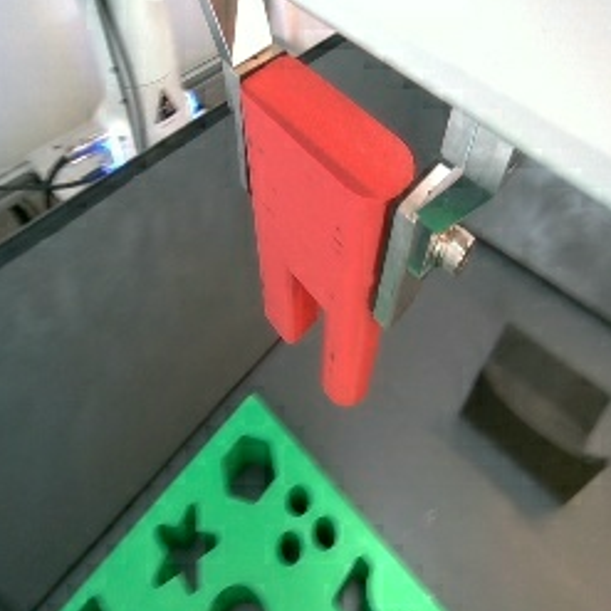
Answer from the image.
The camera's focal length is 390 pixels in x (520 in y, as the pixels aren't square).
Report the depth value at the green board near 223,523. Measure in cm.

34cm

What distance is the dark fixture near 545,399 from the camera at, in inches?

18in

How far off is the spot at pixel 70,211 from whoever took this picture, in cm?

36cm

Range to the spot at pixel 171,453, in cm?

42cm

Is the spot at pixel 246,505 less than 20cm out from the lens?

No

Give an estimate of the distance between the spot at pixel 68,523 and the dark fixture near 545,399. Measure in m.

0.52m

